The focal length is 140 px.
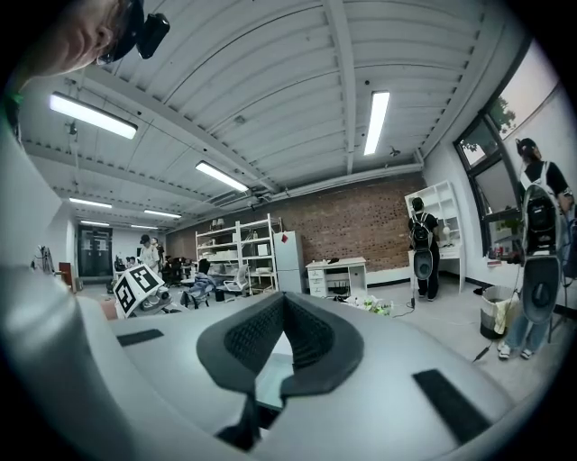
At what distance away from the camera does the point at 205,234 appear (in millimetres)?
4016

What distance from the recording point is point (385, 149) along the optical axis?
2.314 m

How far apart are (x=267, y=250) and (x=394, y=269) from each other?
305.5 centimetres

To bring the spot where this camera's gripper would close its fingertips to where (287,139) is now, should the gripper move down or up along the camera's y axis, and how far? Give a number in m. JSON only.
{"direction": "up", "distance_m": 1.512}

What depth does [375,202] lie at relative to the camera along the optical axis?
2.912 metres

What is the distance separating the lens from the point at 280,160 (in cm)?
261.1

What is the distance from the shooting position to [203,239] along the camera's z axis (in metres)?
4.632

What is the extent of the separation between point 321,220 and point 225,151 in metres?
2.569

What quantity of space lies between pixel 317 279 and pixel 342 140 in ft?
9.086

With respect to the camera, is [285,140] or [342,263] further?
[342,263]

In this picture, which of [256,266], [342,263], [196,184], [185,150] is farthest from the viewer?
[256,266]

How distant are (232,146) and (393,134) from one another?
2935 mm

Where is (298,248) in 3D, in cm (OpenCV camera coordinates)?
(29.3, 51.0, 308.9)

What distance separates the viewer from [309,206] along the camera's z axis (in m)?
3.499

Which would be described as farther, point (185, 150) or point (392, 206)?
point (392, 206)

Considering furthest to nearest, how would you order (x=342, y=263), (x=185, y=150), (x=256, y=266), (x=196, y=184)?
1. (x=256, y=266)
2. (x=196, y=184)
3. (x=342, y=263)
4. (x=185, y=150)

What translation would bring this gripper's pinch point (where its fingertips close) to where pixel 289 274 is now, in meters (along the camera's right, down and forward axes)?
(0.090, 1.004, 2.826)

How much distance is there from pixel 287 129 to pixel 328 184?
1646 mm

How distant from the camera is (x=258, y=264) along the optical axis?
3801 millimetres

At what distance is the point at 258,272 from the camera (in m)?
3.173

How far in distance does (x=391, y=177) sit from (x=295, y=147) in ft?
8.299

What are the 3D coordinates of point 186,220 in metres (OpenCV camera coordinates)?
(-4.118, -0.275, 4.886)

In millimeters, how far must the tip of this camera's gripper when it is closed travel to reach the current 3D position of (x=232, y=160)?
2512

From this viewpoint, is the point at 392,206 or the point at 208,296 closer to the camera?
the point at 392,206

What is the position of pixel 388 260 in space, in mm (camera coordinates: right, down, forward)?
(2372, 790, 2689)

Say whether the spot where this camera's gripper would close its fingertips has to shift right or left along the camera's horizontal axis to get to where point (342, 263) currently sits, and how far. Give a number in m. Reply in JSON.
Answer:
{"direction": "right", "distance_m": 1.143}

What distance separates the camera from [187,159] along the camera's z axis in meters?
2.056
